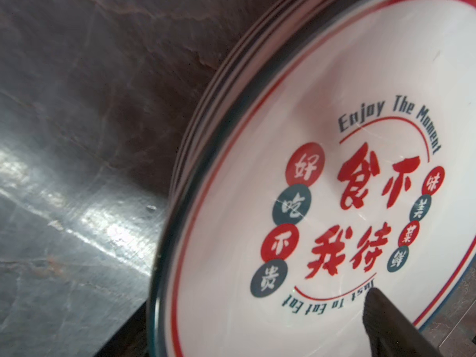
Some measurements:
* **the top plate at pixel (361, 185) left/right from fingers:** Right: 5 centimeters
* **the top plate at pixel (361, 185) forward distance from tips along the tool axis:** 5 centimeters
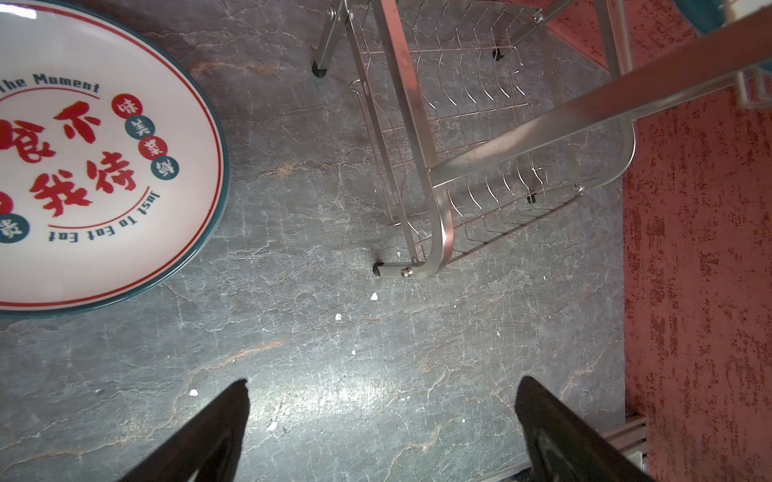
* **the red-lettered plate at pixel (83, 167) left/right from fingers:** Left: 22 centimeters
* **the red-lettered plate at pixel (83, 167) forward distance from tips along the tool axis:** 14 centimeters
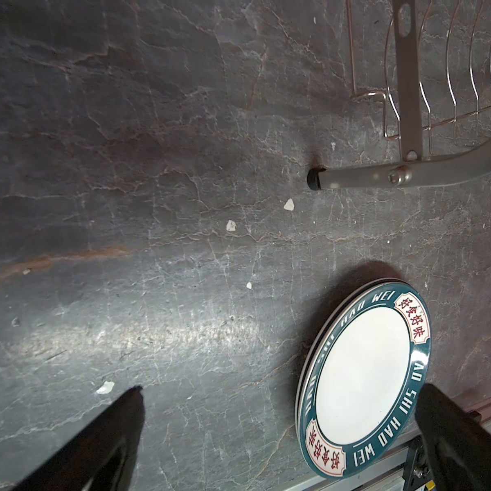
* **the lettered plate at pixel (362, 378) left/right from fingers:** Right: 8 centimeters
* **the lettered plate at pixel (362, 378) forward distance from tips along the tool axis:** 13 centimeters
